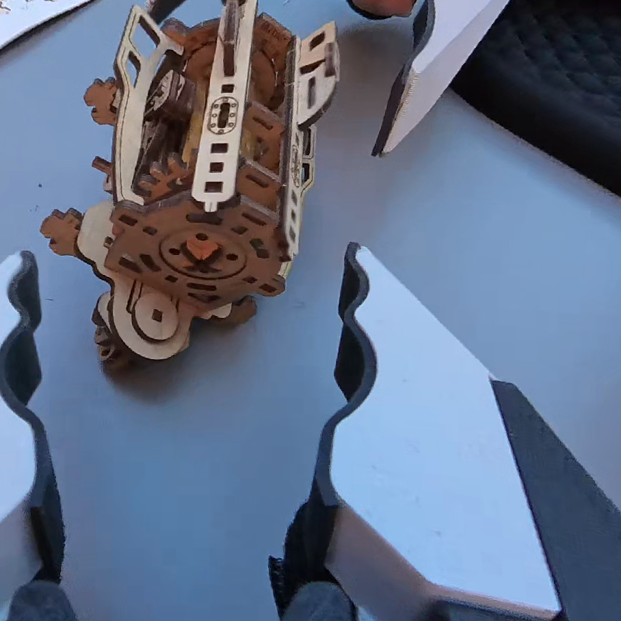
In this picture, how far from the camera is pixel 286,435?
around 18.2 cm
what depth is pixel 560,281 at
around 24.5 cm
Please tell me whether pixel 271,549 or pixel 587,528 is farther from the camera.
pixel 271,549
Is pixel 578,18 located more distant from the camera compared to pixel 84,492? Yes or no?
yes
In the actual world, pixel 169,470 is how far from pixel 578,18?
around 30.1 cm
